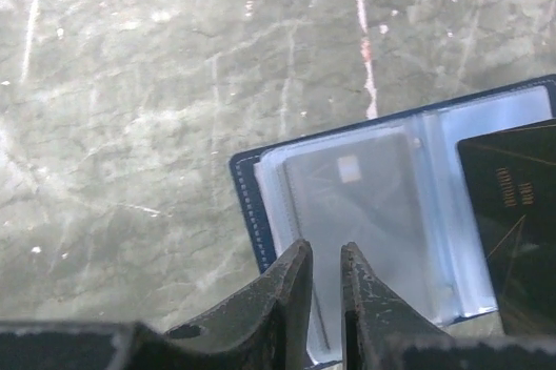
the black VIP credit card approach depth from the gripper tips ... 0.9 inches
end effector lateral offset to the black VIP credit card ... right: 2.9 inches
